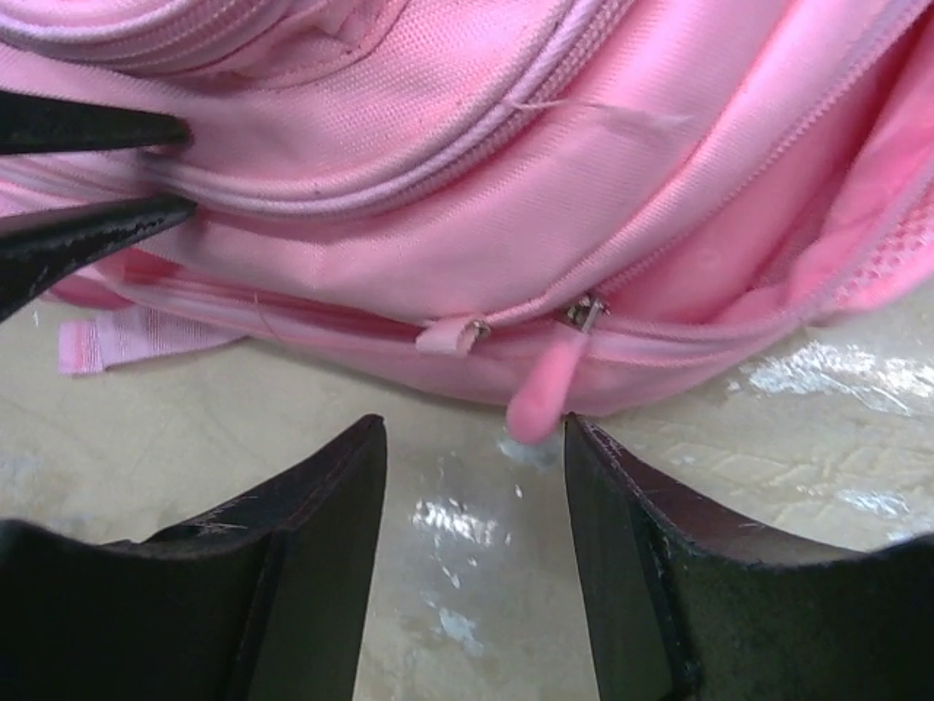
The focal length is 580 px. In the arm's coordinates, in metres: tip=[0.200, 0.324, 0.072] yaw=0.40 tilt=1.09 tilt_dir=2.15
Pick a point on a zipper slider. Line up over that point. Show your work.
Zipper slider: pixel (536, 408)
Spot straight below the gripper: (528, 439)
Gap right in the picture ≈ 0.016 m
Gap up in the picture ≈ 0.005 m
Picture right, in the arm's axes = (cos(yaw), sin(yaw)) = (cos(0.40), sin(0.40)) = (0.921, 0.389)
Picture up, in the arm's axes = (-sin(yaw), cos(yaw)) = (-0.389, 0.921)
Move = gap right × picture right + gap up × picture up = 0.016 × (0.921, 0.389) + 0.005 × (-0.389, 0.921) = (0.013, 0.011) m
Target = tip + move = (0.200, 0.324) + (0.013, 0.011) = (0.213, 0.335) m
Distance to move = √(0.013² + 0.011²) = 0.017 m
Lined up already (within 0.02 m)? 0.017 < 0.02, so yes
